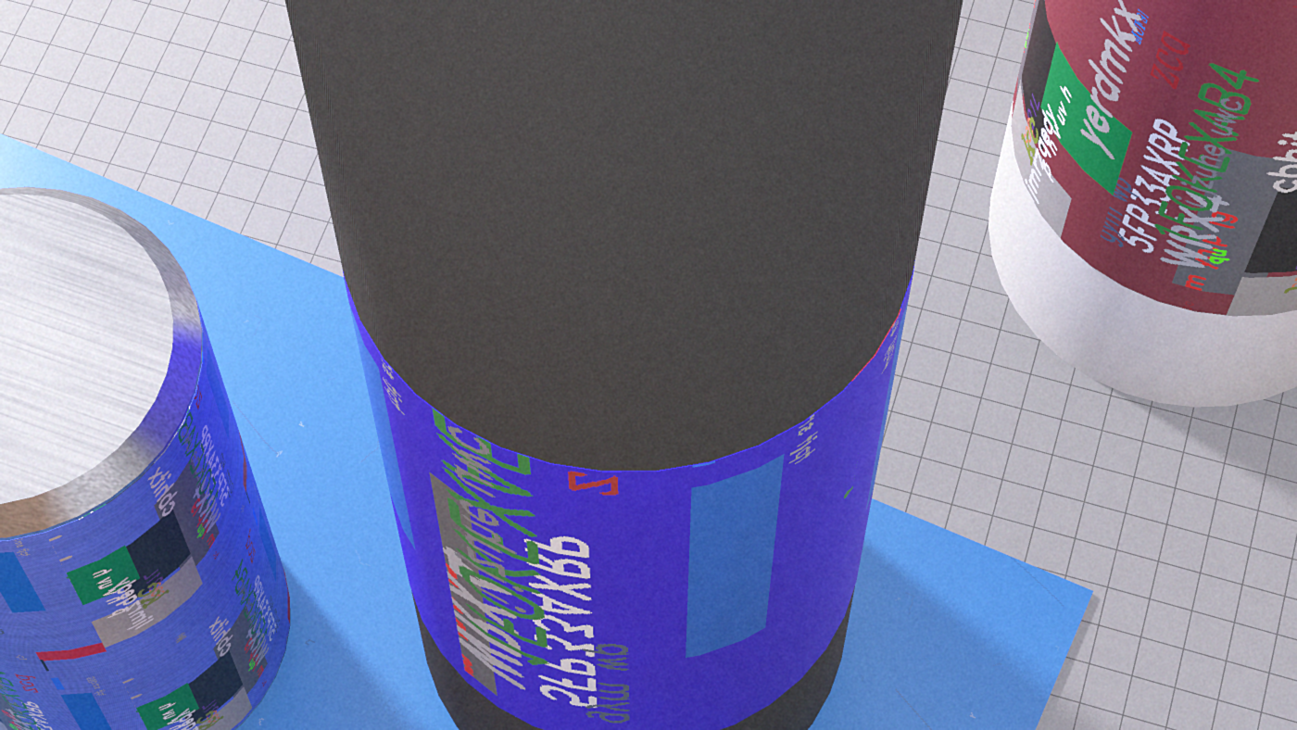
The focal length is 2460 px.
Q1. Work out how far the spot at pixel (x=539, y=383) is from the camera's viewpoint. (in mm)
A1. From the lens, the spot at pixel (x=539, y=383) is about 332 mm away.

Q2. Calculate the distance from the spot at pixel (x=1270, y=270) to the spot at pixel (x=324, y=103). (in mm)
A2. Measured point to point, the spot at pixel (x=1270, y=270) and the spot at pixel (x=324, y=103) are 239 mm apart.

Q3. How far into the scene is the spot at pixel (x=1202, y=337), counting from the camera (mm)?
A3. The camera is separated from the spot at pixel (x=1202, y=337) by 507 mm.

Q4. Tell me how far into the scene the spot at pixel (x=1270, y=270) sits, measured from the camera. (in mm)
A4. From where the picture was taken, the spot at pixel (x=1270, y=270) is about 482 mm away.

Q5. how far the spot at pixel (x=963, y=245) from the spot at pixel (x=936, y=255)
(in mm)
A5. The distance of the spot at pixel (x=963, y=245) from the spot at pixel (x=936, y=255) is about 7 mm.

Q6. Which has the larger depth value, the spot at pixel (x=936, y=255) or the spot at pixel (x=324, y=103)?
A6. Looking at the spot at pixel (x=936, y=255) and the spot at pixel (x=324, y=103), the one further back is the spot at pixel (x=936, y=255).

